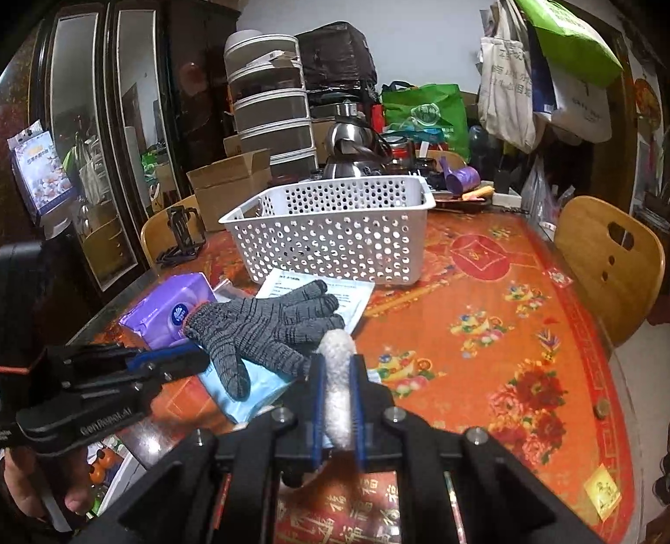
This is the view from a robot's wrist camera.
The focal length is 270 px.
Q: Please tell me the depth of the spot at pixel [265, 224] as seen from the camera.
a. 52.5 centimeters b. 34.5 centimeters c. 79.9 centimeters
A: b
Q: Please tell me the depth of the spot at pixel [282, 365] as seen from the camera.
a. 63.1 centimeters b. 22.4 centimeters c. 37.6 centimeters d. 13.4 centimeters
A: b
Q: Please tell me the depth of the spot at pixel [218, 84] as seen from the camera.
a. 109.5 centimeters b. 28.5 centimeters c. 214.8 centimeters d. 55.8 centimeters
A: a
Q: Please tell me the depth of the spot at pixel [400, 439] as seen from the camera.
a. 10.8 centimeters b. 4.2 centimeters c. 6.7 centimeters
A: c
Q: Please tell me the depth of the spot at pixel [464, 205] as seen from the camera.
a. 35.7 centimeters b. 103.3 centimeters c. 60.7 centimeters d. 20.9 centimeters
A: c
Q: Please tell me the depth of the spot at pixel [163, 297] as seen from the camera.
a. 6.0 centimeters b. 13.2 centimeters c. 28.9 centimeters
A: c
